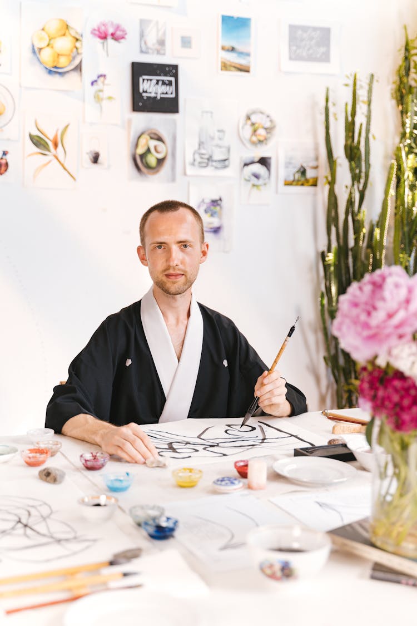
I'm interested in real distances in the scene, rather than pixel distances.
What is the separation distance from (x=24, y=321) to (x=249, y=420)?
146 cm

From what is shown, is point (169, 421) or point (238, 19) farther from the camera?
point (238, 19)

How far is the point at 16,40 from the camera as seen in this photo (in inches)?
118

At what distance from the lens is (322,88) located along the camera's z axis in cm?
346

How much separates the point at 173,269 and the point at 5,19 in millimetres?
1564

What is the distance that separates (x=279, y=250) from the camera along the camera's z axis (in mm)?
3471

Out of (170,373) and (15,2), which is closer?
(170,373)

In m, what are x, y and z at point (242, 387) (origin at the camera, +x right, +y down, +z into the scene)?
(0.12, 0.26, 2.36)

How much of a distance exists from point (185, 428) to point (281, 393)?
0.96 ft

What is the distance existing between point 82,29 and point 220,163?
0.89m

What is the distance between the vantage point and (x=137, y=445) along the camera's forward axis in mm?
1561

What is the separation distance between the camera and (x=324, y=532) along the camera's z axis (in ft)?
3.57

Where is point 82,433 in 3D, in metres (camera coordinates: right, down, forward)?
(-0.33, 0.31, 1.74)

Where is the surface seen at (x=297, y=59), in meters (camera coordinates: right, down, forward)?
(0.45, -1.29, 3.40)

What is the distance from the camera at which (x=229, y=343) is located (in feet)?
7.77

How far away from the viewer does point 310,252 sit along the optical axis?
3.53 meters

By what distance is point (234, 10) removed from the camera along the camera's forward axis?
328 cm

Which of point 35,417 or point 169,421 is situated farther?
point 35,417

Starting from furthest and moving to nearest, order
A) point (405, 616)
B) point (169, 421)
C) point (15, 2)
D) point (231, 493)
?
1. point (15, 2)
2. point (169, 421)
3. point (231, 493)
4. point (405, 616)

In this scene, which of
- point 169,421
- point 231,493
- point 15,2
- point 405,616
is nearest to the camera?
point 405,616

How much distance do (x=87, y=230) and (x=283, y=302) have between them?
1078 millimetres

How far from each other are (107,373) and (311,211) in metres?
1.76

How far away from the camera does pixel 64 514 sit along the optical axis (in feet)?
4.05
